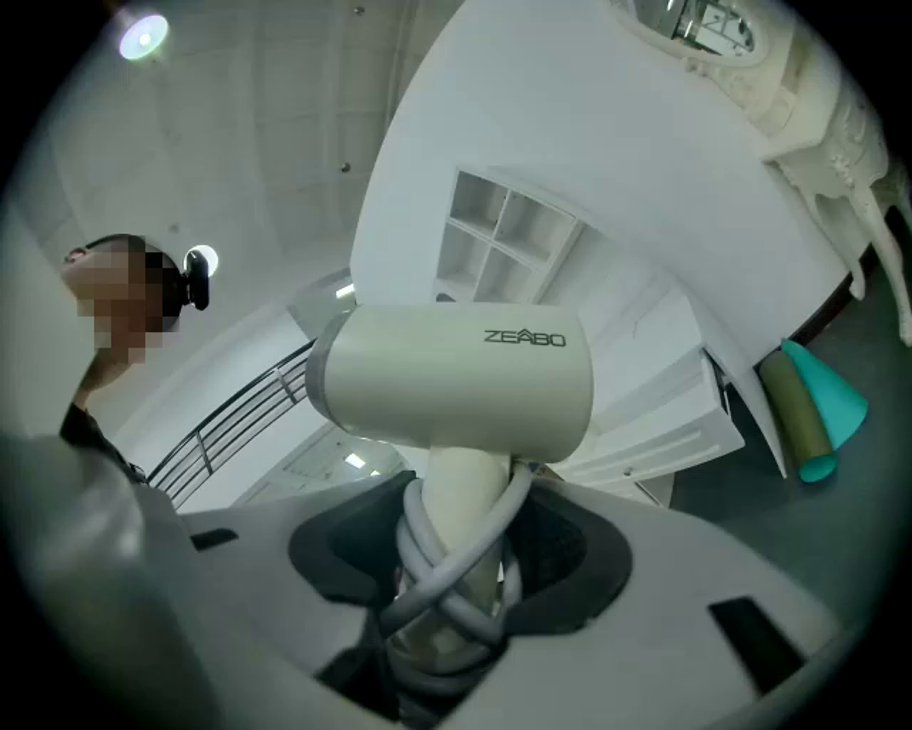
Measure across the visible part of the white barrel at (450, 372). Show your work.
True size ≈ 6.4 cm
Edge pixels: (445, 445), (455, 304)
Size in the image = √((455 - 445)² + (445 - 304)²) = 141 px
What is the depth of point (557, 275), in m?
1.103
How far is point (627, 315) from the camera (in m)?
0.943
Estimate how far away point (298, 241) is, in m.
3.744
